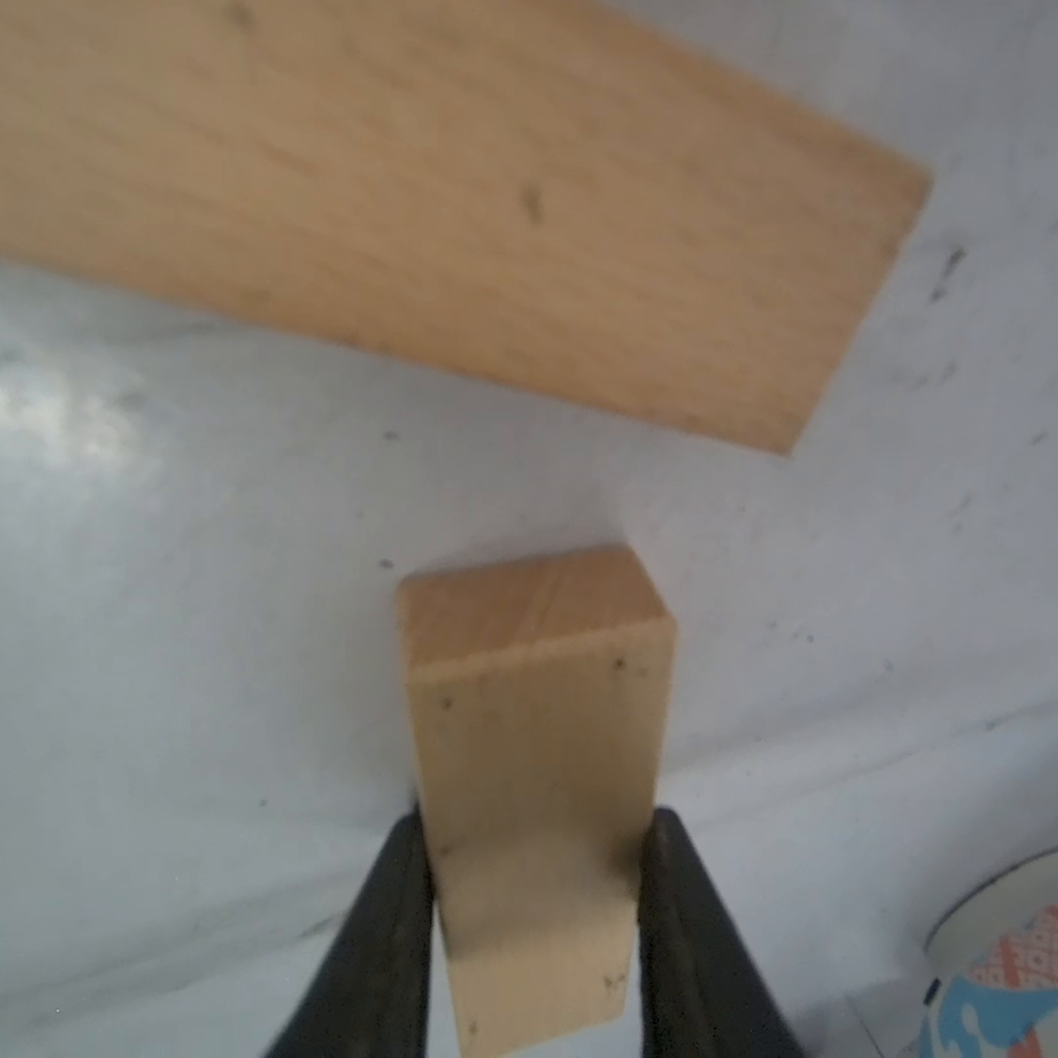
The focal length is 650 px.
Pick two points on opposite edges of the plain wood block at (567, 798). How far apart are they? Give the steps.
True size ≈ 2.9 cm
Edge pixels: (424, 817), (655, 788)
Size in pixels = sqrt((655 - 424)^2 + (817 - 788)^2) = 233 px
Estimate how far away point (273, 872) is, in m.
0.096
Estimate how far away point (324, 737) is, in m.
0.084
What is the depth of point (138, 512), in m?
0.063
